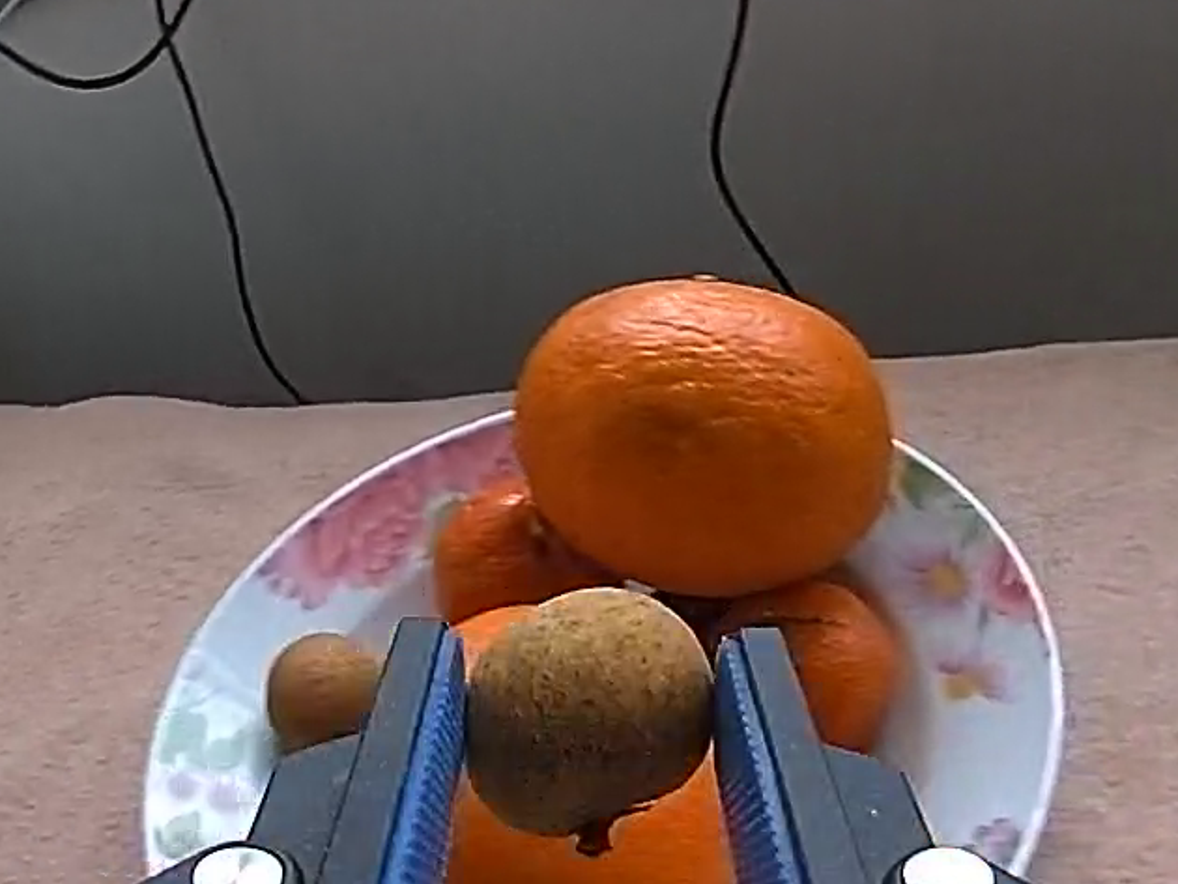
How wide do my fingers need to spread to hold the brown fruit at pixel (593, 692)? Give it in cm. No need to be exact. Tell me briefly.
About 3 cm.
How far away from the viewer does the floral plate sit? Give it in cm. No need to be exact. Tell me briefly.
About 19 cm from the camera.
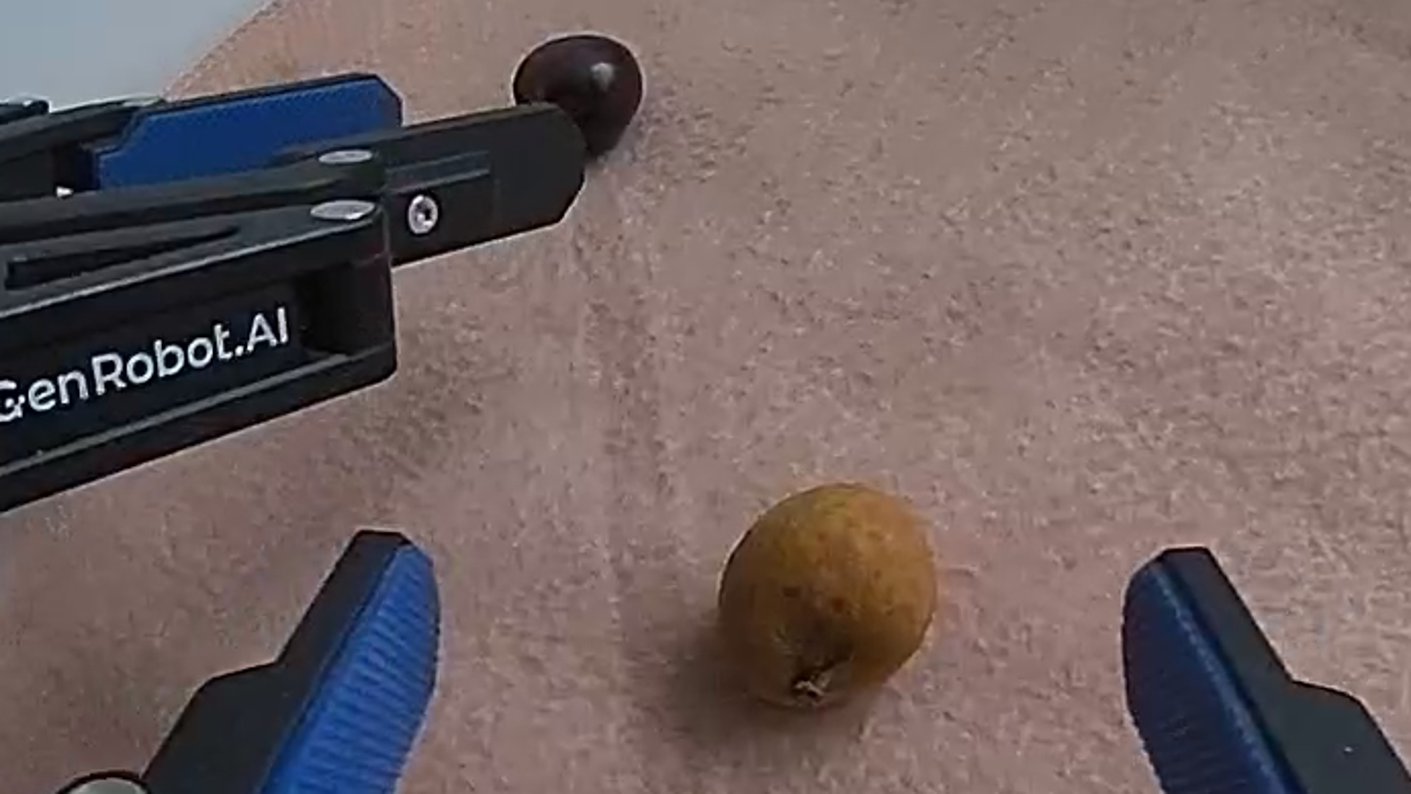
How far away from the viewer does the brown fruit at pixel (823, 604) sit? Give it in cm. No need to be exact. Tell me briefly.
About 15 cm from the camera.
